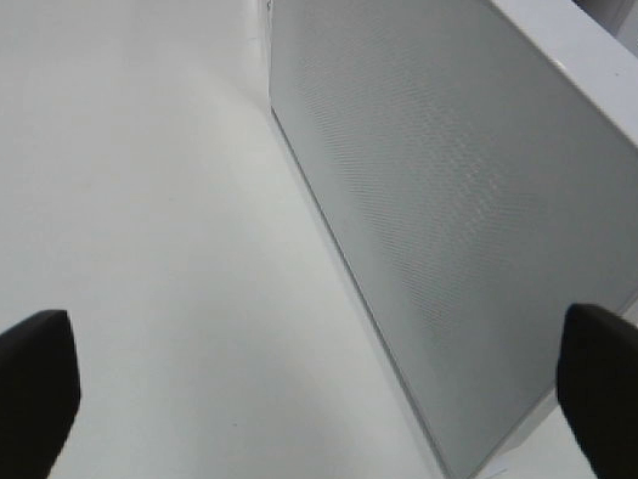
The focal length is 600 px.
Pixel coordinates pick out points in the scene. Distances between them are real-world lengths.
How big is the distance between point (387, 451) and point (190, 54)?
411mm

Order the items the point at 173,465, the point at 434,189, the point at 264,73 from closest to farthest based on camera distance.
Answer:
1. the point at 434,189
2. the point at 173,465
3. the point at 264,73

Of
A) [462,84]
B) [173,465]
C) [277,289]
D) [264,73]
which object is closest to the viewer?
[462,84]

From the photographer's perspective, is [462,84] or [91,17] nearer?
[462,84]

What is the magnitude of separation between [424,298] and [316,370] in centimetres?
10.1

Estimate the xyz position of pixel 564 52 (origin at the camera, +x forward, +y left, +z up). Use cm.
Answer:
(19.5, -8.1, 6.2)

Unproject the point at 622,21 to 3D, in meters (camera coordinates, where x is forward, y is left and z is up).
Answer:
(0.475, -0.245, 0.176)

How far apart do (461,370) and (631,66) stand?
0.17 meters

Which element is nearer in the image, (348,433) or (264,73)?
(348,433)

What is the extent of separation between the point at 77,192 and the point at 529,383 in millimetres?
357

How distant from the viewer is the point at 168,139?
508mm

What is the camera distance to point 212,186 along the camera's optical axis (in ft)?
1.57

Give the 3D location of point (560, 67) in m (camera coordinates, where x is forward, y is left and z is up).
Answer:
(0.192, -0.078, 0.056)

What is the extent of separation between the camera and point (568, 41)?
0.20 metres

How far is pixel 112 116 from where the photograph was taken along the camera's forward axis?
0.52 meters

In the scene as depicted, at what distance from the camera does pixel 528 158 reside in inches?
8.55

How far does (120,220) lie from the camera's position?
452 mm

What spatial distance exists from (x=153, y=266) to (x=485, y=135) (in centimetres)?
27.2

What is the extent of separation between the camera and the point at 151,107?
52.9 centimetres

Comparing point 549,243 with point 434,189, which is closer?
point 549,243

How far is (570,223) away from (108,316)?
0.30 m

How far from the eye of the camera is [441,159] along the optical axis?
27.5 centimetres

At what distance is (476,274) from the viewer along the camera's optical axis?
27.1 cm
